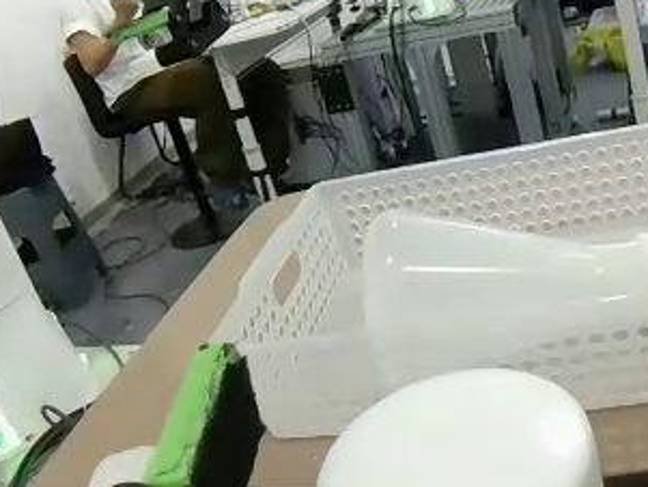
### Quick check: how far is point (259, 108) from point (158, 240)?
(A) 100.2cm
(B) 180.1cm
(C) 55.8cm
A

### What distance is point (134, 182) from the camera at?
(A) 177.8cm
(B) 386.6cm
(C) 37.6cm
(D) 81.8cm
B

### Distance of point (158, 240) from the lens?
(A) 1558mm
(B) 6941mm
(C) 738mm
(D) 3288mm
D

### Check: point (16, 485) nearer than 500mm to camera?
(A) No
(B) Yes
A

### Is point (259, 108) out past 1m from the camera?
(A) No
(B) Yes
B

